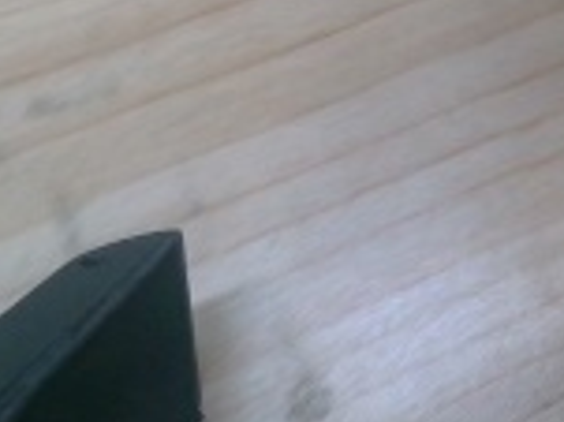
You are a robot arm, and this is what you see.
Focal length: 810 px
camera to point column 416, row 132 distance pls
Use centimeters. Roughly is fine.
~13 centimeters.
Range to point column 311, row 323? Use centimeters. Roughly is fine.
~12 centimeters.
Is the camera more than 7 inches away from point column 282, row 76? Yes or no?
No.
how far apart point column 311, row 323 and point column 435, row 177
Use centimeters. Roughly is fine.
~3 centimeters.
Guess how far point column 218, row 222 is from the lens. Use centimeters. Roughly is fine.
~12 centimeters.
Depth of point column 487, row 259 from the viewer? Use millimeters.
~118 millimeters.
